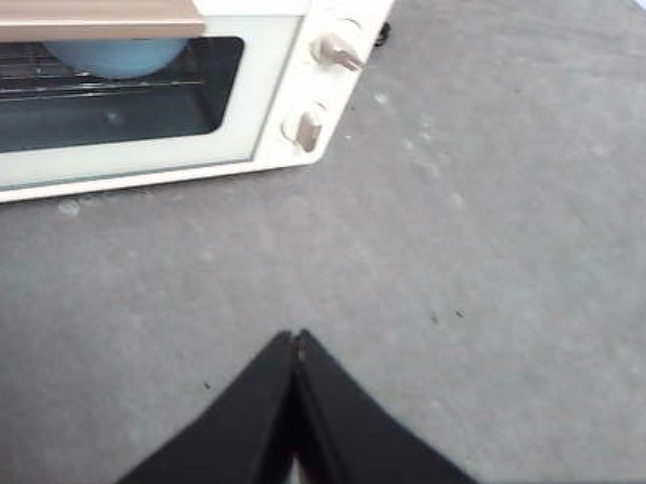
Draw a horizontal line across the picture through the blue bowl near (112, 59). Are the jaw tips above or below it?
In the picture, the jaw tips are below the blue bowl near (112, 59).

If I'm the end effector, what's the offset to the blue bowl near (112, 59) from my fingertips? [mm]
That's 113 millimeters left, 7 millimeters up and 336 millimeters forward.

